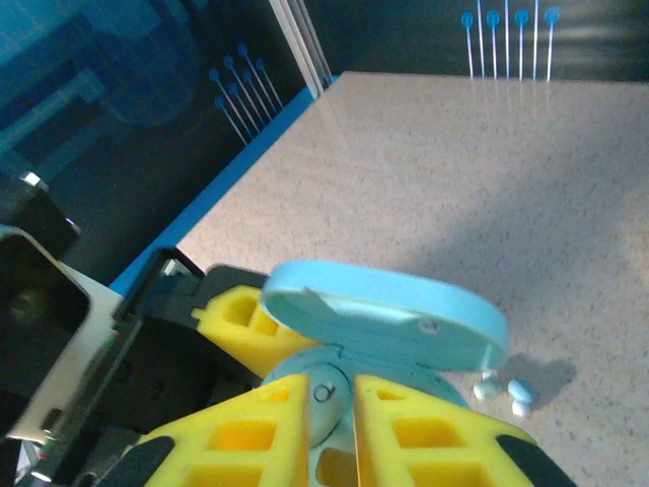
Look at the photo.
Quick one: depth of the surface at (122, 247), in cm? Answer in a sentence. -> The surface at (122, 247) is at a depth of 63.2 cm.
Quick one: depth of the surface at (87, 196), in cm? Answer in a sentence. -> The surface at (87, 196) is at a depth of 57.2 cm.
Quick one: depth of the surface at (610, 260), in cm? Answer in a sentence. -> The surface at (610, 260) is at a depth of 35.8 cm.
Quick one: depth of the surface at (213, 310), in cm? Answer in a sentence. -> The surface at (213, 310) is at a depth of 13.0 cm.
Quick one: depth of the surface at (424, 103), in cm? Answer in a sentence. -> The surface at (424, 103) is at a depth of 61.1 cm.
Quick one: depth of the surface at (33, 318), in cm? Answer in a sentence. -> The surface at (33, 318) is at a depth of 9.7 cm.
